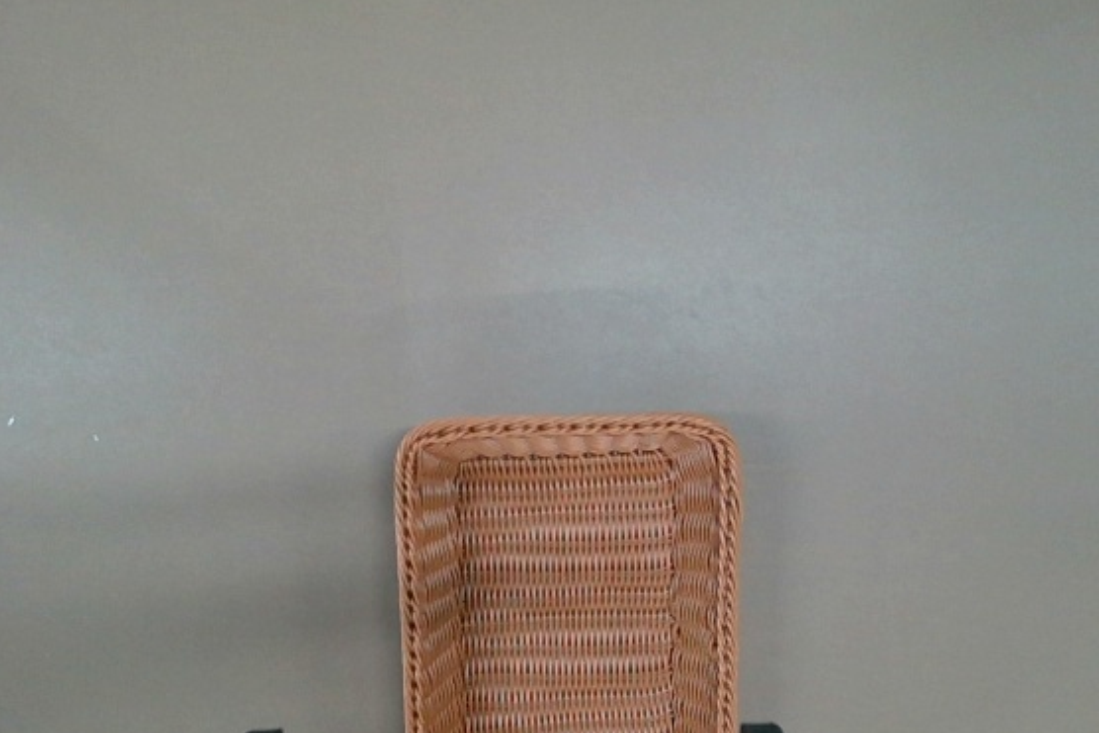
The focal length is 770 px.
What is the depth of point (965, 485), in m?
0.602
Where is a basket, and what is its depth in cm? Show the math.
Location: (568, 542)
Edges: (404, 644), (734, 637)
Apparent size = √((734 − 404)² + (644 − 637)²) = 330 px
Physical size ≈ 23.8 cm
Distance = focal length × physical size / apparent size = 770 × 23.8 / 330 = 55.5 cm
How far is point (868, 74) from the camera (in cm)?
56.2
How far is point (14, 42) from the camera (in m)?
0.552
